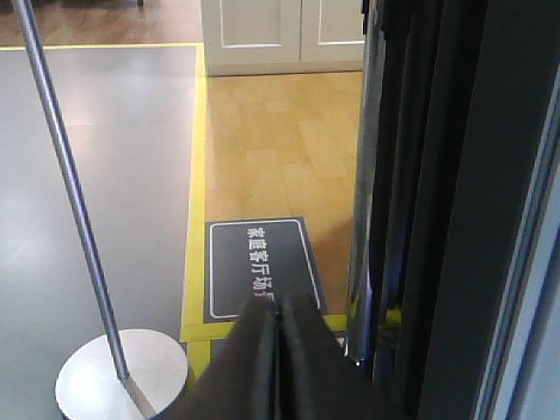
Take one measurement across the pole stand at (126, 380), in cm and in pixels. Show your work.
Actual size ≈ 26.8 cm
Edge pixels: (56, 399), (186, 365)
Size in pixels = √((186 − 56)² + (399 − 365)²) = 134 px
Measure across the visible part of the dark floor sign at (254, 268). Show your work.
Actual size ≈ 30.6 cm
Edge pixels: (205, 272), (315, 265)
Size in pixels = √((315 − 205)² + (272 − 265)²) = 110 px
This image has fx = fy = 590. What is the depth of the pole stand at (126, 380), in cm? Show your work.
Distance = focal length × actual size ÷ size in pixels = 590 × 26.8 ÷ 134 = 118.0 cm
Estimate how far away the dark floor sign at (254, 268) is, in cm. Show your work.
Distance = focal length × actual size ÷ size in pixels = 590 × 30.6 ÷ 110 = 164.1 cm
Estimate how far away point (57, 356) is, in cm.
137.8
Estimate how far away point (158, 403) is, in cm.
120.8
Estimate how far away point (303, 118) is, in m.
2.55
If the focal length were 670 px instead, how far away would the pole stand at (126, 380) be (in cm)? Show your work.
Distance = focal length × actual size ÷ size in pixels = 670 × 26.8 ÷ 134 = 134.0 cm
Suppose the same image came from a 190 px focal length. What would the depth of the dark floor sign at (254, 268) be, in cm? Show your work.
Distance = focal length × actual size ÷ size in pixels = 190 × 30.6 ÷ 110 = 52.9 cm
